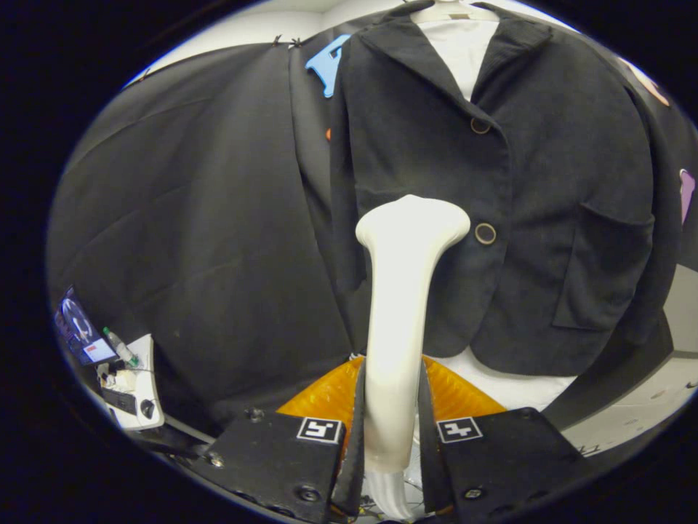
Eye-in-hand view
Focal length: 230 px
the jacket near (542, 218) distance to camera ... 14.7 cm.
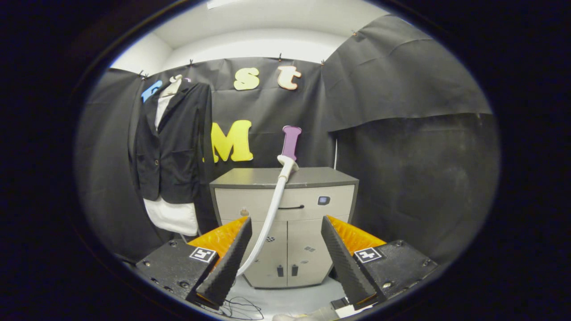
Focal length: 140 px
the cabinet near (309, 176) distance to camera ... 55.8 cm.
